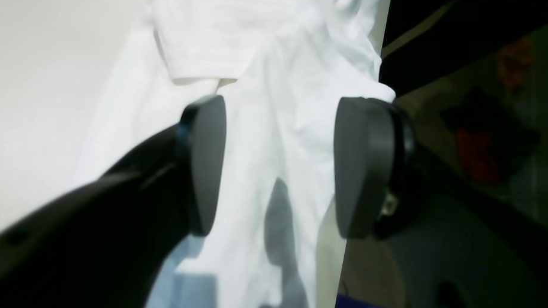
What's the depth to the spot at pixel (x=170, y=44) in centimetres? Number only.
21

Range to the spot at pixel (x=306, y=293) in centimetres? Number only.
23

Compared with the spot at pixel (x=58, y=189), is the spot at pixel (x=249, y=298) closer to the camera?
no

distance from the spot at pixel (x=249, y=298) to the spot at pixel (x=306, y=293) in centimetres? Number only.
5

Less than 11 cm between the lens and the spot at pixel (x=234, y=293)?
no

